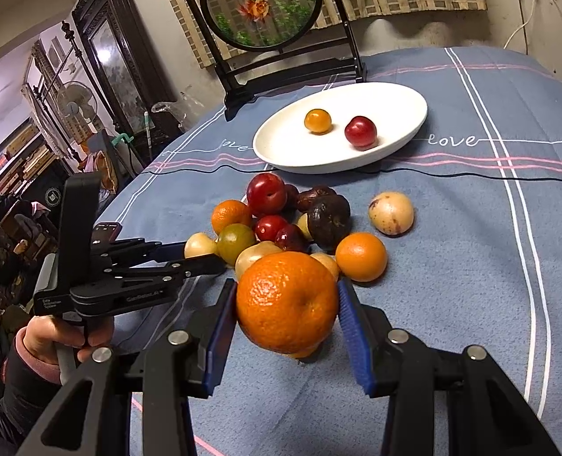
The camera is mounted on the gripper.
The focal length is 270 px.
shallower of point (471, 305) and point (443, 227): point (471, 305)
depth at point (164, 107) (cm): 119.8
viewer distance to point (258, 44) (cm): 54.4
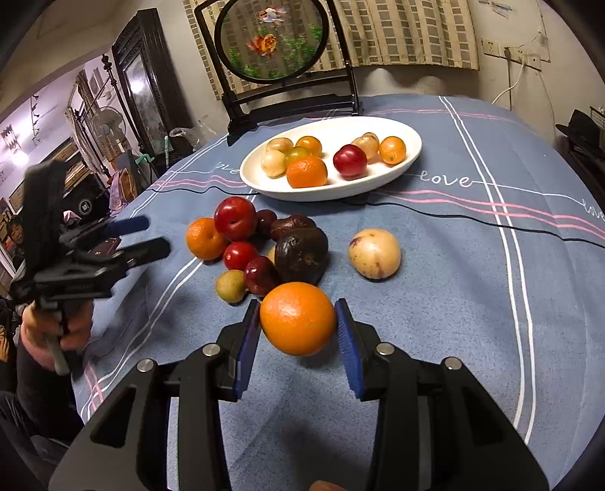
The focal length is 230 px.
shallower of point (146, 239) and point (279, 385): point (279, 385)
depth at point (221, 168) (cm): 39.8
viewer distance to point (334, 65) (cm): 76.9
